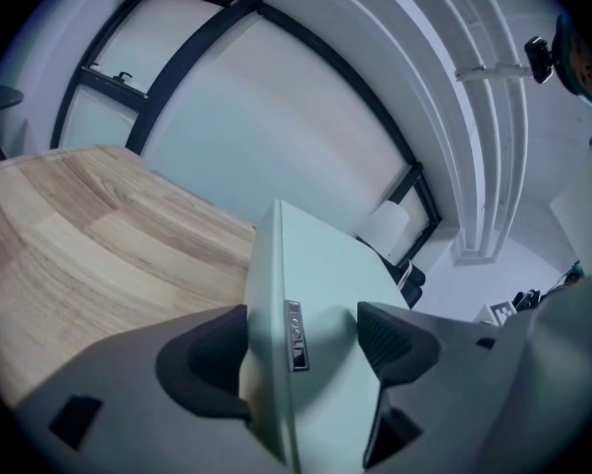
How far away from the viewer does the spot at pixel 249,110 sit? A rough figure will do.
The distance from the camera to the spot at pixel 249,110 is 61 cm.
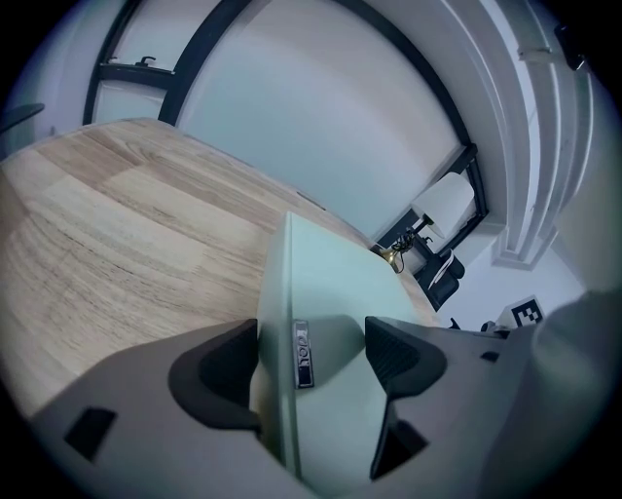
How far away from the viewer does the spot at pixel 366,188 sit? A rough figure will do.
The distance from the camera to the spot at pixel 366,188 is 82 cm.
